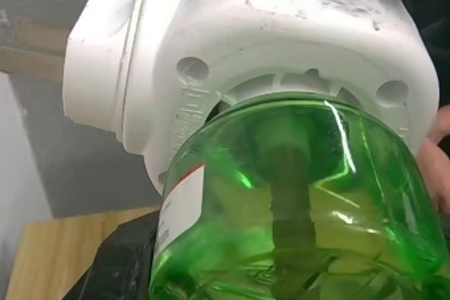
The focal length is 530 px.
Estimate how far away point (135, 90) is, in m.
0.099
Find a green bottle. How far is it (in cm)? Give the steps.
Pixel: (303, 275)
Opposite edges: (156, 243), (445, 243)
Span in the image = 445 - 156 = 289 px
Real span ~ 3.7 cm
Depth = focal length * real span / span in the image = 530 * 3.7 / 289 = 6.8 cm
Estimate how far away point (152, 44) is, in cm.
9.9
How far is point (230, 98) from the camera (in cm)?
8.9
